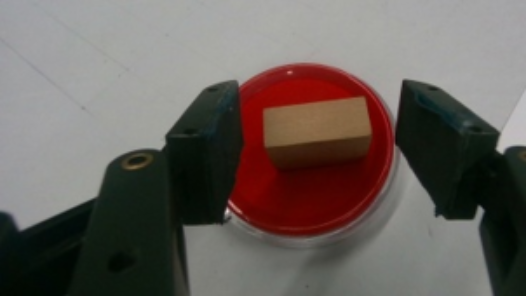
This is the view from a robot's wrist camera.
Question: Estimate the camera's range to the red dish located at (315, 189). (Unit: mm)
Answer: 117 mm

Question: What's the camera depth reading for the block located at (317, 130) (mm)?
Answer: 102 mm

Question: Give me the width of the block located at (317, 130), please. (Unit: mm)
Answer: 36 mm

